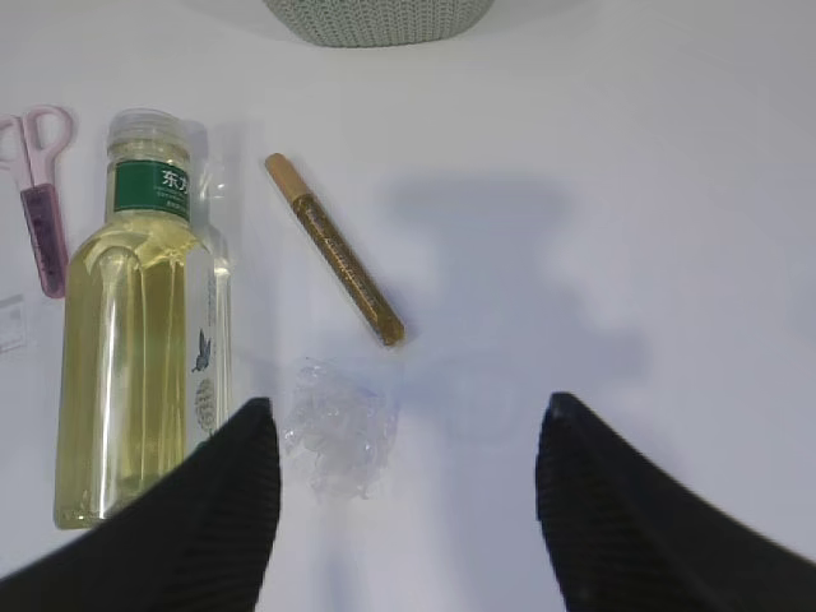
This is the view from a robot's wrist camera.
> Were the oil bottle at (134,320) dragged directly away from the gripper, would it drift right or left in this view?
left
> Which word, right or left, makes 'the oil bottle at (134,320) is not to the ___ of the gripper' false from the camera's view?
left
